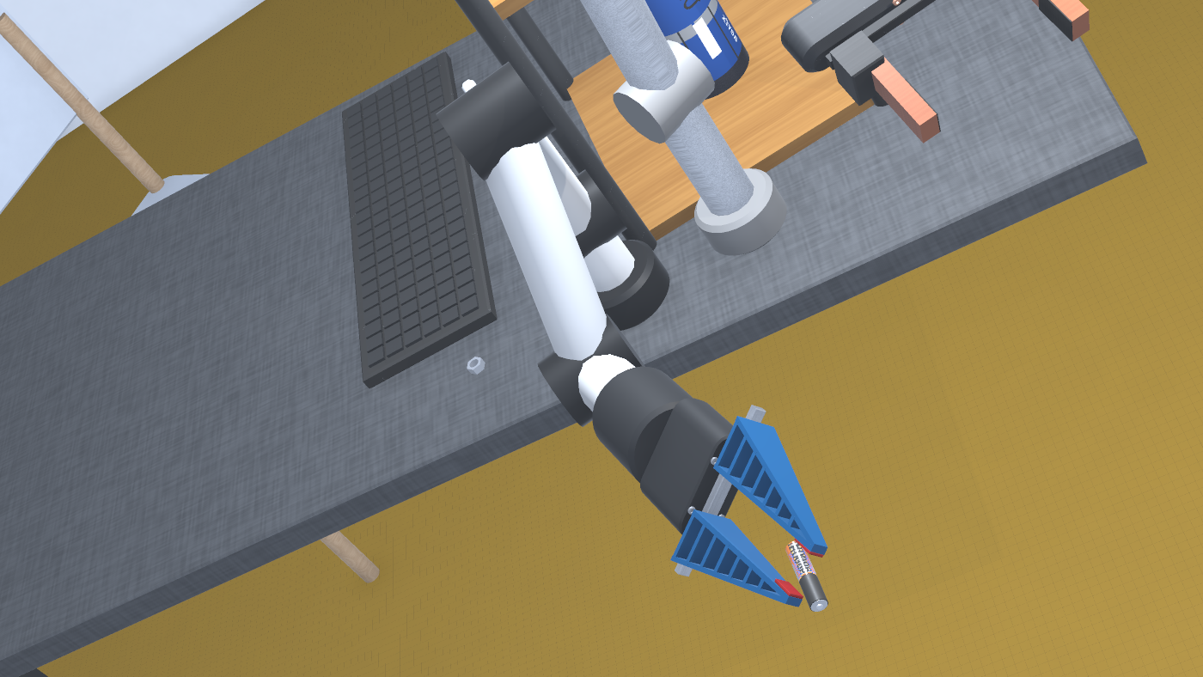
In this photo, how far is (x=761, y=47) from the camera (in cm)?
145.3

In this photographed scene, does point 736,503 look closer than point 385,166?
No

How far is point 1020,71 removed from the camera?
4.213 ft

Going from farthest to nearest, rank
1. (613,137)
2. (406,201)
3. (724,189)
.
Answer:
(406,201)
(613,137)
(724,189)

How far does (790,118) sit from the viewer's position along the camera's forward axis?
136.8cm

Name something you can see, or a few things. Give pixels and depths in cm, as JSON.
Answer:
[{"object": "keyboard", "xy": [412, 225], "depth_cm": 153.8}]

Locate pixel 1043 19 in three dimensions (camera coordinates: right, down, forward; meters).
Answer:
(0.348, -0.252, 1.310)

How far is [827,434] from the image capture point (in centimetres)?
223.3

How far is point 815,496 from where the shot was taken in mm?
2175

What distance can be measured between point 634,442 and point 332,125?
840 mm

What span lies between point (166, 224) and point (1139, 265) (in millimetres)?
1221

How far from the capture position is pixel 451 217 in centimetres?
151.5

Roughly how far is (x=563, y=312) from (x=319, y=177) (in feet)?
2.129

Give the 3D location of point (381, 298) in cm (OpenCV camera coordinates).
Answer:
(-19.7, -3.6, 148.7)

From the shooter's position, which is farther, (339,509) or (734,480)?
(339,509)

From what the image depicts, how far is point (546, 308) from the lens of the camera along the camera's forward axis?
1148 mm

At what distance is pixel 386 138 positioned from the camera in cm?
166.7

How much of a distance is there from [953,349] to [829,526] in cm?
30.1
